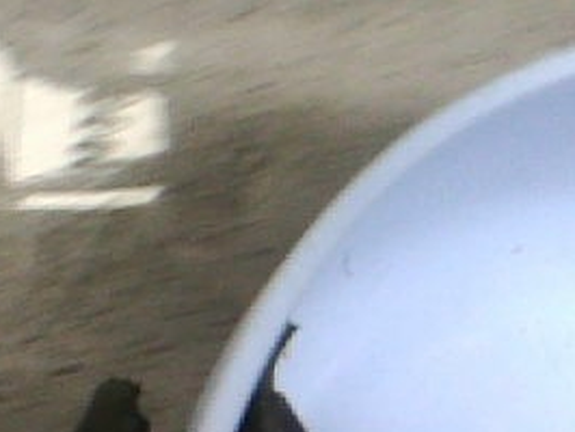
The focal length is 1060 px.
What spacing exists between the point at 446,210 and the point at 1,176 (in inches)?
3.78

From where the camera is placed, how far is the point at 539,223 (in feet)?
0.508

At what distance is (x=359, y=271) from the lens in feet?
0.469

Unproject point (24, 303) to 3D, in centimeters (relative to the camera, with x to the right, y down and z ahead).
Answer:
(-5.0, 1.7, 19.8)

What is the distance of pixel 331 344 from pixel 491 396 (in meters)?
0.029

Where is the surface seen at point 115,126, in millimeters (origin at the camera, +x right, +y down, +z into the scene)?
(-34, -18, 212)

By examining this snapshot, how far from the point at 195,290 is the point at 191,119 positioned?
0.035 meters

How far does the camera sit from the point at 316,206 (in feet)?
0.718

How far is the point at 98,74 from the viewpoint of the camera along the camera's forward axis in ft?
0.701

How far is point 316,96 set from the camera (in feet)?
0.739

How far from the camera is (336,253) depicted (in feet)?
0.447

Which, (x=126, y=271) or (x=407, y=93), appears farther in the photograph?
(x=407, y=93)

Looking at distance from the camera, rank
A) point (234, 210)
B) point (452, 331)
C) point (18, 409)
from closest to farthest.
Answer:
point (452, 331) < point (18, 409) < point (234, 210)

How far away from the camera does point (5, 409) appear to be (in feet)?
0.630

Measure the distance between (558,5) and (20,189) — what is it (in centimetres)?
12.8

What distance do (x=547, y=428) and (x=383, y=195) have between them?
54 mm

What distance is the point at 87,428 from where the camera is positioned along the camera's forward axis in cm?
10.4

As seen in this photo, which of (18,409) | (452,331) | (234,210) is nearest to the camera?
(452,331)

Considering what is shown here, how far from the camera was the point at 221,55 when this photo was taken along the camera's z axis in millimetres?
222

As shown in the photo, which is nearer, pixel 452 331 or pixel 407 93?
pixel 452 331

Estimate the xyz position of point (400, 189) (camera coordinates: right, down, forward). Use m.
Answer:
(0.014, -0.003, 0.133)

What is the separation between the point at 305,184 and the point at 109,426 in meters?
0.121
